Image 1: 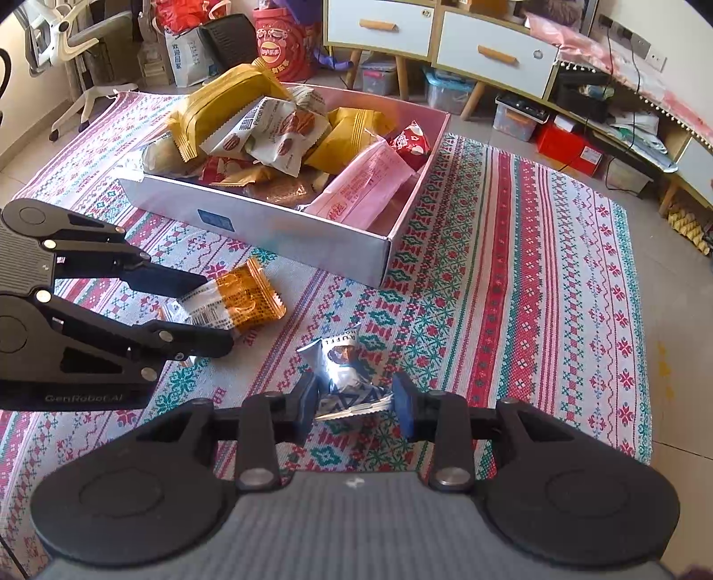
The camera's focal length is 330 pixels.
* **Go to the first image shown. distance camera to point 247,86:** 22.5 cm.
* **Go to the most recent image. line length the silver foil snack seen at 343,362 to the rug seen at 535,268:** 18.1 cm.
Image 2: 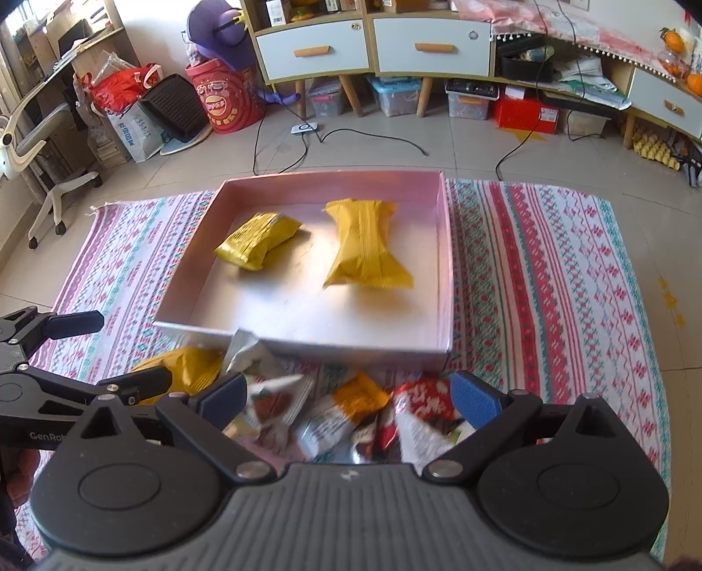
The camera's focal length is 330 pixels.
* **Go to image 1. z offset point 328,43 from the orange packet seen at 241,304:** 72.5 cm.
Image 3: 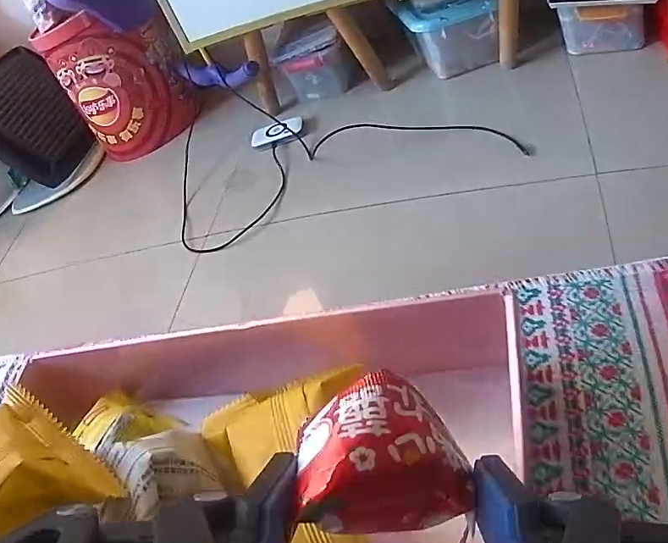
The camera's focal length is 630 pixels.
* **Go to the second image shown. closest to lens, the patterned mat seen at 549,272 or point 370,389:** Point 370,389.
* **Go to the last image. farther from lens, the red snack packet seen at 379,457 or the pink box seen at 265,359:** The pink box.
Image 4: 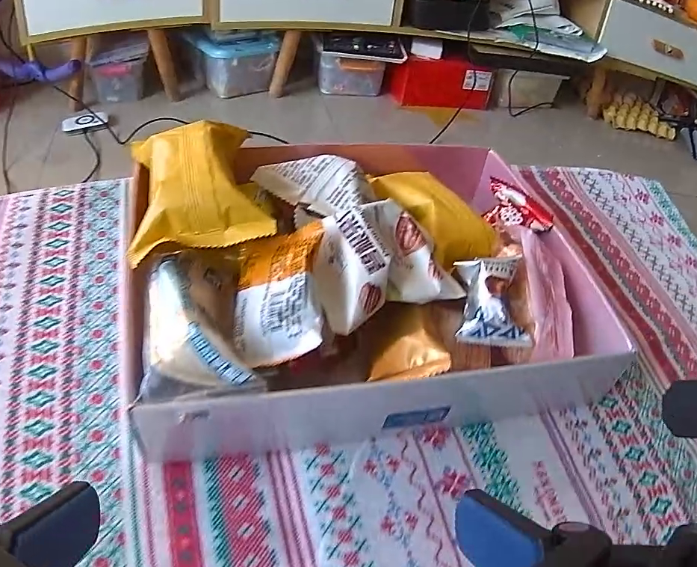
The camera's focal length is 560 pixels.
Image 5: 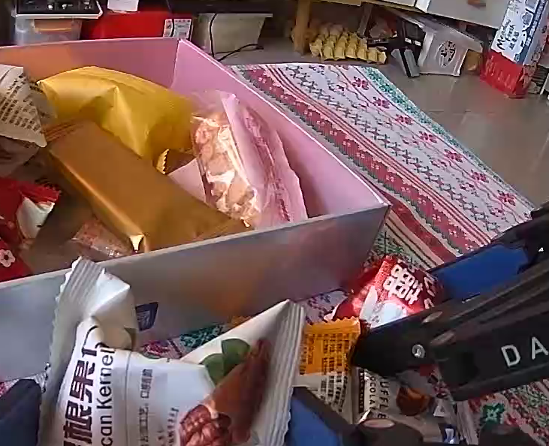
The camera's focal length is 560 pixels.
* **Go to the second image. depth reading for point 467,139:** 93.4 cm.
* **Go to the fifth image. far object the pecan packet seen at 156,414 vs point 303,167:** Point 303,167.
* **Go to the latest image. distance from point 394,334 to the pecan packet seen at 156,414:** 8.9 cm.
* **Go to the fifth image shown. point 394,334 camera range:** 18.1 cm.
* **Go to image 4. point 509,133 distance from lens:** 126.5 cm.
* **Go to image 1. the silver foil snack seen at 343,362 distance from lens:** 13.9 cm.
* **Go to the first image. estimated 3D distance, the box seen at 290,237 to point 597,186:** 116.2 cm.
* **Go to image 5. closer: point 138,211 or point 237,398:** Point 237,398.
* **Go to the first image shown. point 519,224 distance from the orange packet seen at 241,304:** 23.3 cm.
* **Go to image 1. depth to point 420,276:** 22.1 cm.
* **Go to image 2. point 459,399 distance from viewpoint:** 12.1 cm.
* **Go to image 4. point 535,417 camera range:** 28.3 cm.
